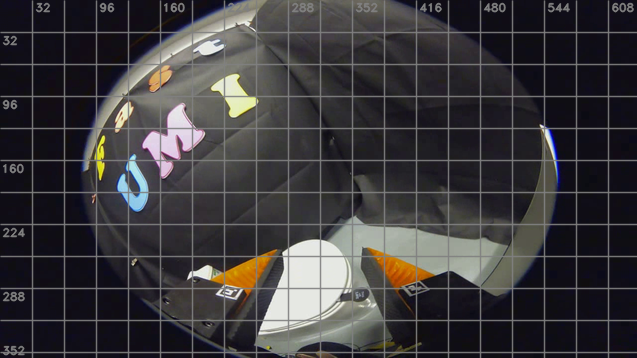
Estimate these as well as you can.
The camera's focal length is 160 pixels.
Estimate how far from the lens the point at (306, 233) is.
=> About 894 mm
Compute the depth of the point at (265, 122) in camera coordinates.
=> About 677 mm
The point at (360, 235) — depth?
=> About 827 mm
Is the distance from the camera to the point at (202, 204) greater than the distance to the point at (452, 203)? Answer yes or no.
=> Yes
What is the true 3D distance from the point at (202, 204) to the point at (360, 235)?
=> About 842 mm
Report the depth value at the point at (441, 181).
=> About 560 mm
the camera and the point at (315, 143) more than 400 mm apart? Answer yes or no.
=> Yes
